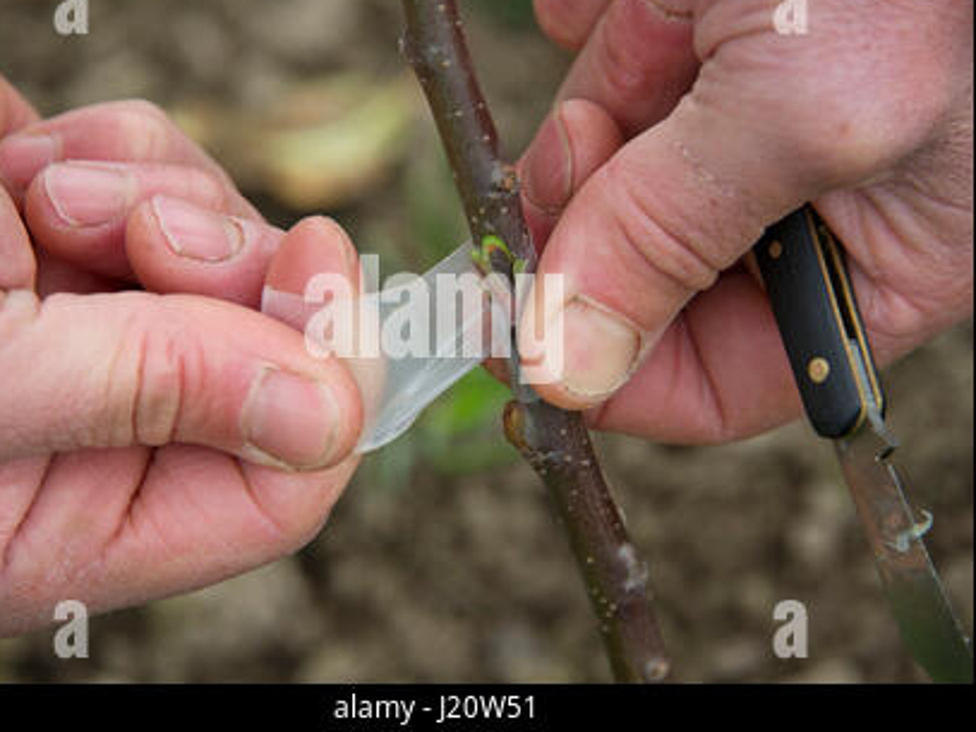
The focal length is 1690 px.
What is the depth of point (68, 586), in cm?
32.6
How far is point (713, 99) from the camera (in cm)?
30.7
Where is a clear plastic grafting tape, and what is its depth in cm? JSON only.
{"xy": [408, 339], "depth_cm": 32.7}
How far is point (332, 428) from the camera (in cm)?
30.6
